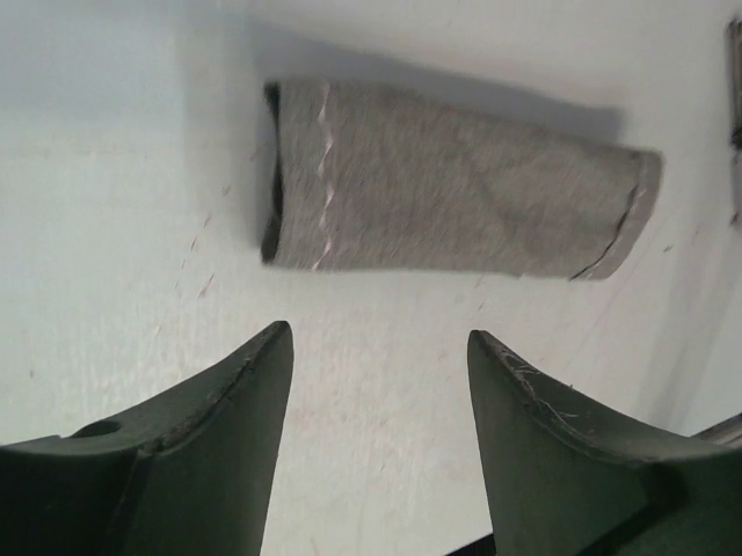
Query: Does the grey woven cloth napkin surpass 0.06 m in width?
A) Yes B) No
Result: A
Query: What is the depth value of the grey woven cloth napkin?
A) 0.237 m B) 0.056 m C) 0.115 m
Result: A
